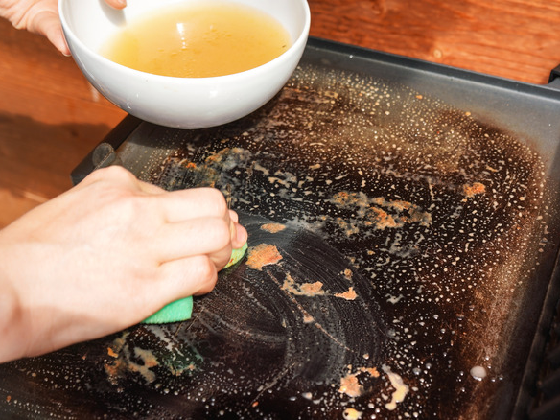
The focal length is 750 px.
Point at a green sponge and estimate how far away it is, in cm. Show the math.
Position in the image: (187, 302)
Edge pixels: (143, 323), (247, 247)
Apparent size = √((247 − 143)² + (323 − 247)²) = 129 px
Physical size ≈ 6.2 cm
Depth = focal length × physical size ÷ apparent size = 750 × 6.2 ÷ 129 = 36.0 cm
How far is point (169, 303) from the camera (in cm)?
35.9
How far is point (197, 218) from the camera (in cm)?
36.7
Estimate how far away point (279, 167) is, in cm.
44.2
